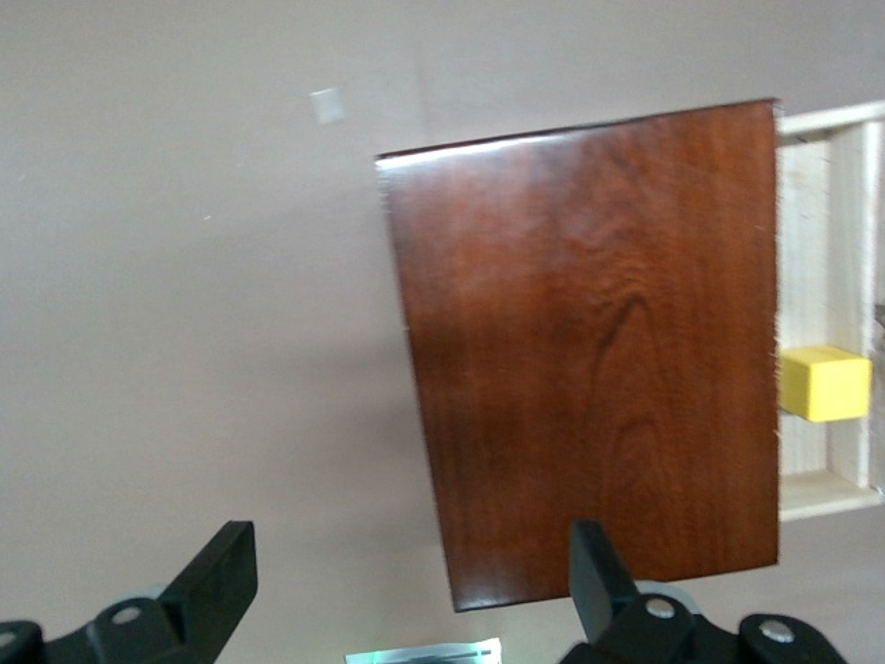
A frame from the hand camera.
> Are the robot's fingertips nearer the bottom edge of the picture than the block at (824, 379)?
Yes.
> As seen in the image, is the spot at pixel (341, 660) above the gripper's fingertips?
No.
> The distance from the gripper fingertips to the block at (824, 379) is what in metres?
That's about 0.409m.
